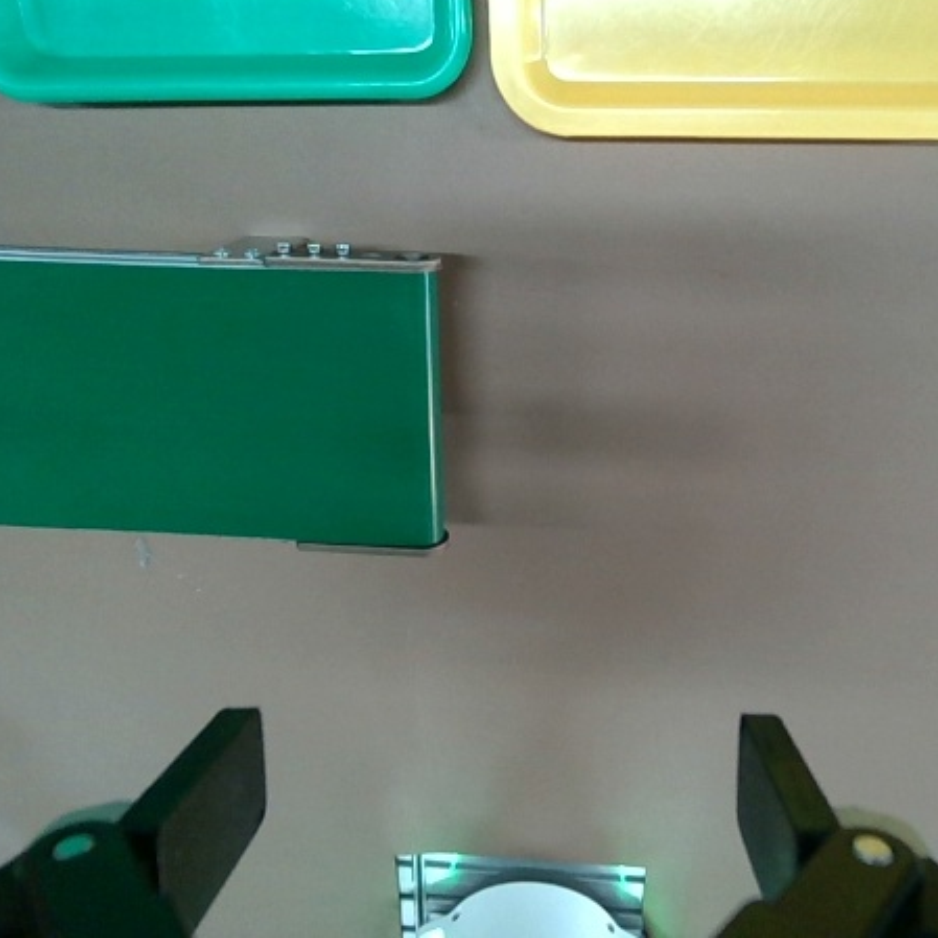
Operator: In the camera on the hand, the yellow tray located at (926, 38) is how much up or down from the gripper center line? Roughly is fine. Reply in plain English.
Robot: That's 228 millimeters up, gripper frame.
Operator: In gripper-forward terms, how far away is the yellow tray from the tips? Roughly is fine. Reply in plain English.
Robot: Around 255 millimeters forward.
Operator: State the lateral offset of the yellow tray with respect to the gripper tips. Roughly is fine. Reply in plain English.
Robot: That's 191 millimeters to the right.
